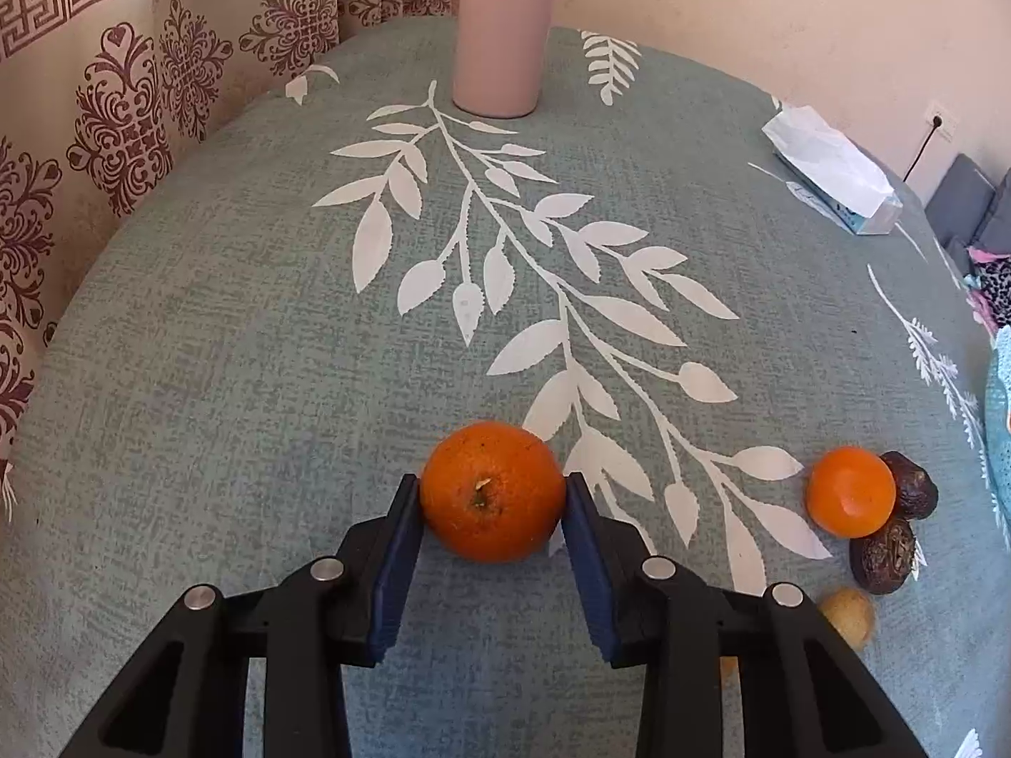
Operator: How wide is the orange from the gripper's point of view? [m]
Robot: 0.04 m
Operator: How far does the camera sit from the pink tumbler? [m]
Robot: 0.21 m
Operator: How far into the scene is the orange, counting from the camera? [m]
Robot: 0.10 m
